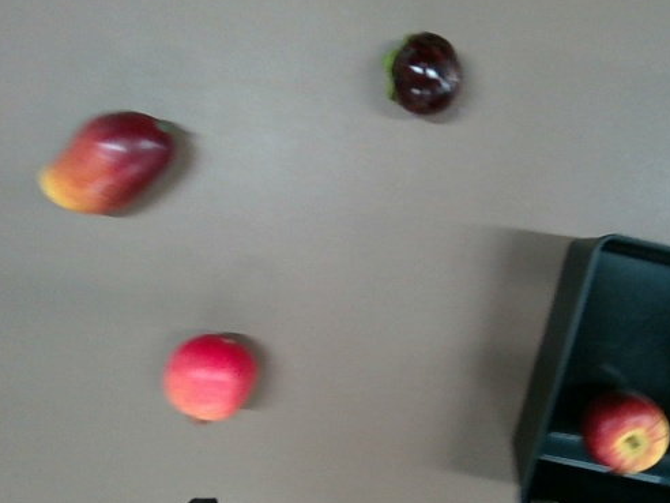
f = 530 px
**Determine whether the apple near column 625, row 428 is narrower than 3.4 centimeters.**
no

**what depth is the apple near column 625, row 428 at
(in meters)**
0.459 meters

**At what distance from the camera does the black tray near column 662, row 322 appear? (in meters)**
0.503 meters

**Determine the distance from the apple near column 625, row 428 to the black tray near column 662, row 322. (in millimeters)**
116 millimeters

